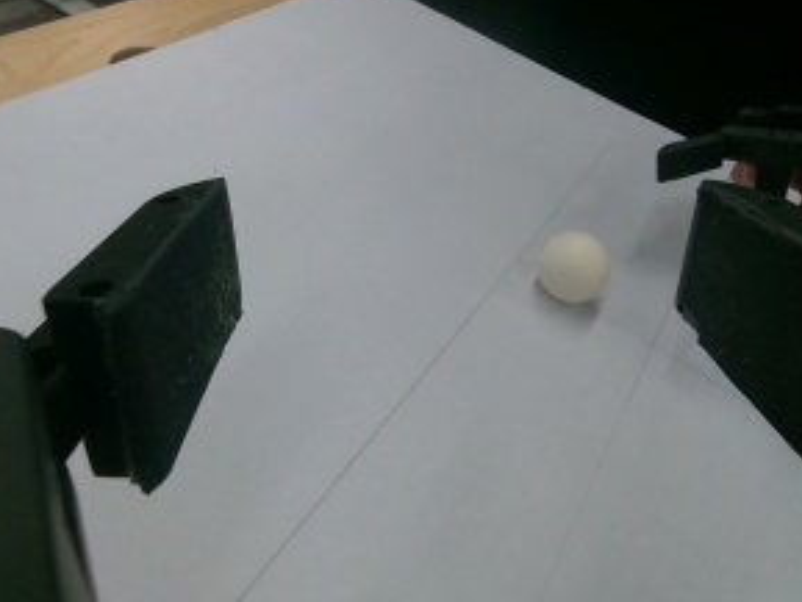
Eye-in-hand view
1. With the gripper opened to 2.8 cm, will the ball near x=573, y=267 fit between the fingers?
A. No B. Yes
A.
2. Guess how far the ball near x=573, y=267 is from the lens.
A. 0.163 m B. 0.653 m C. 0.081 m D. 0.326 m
D.
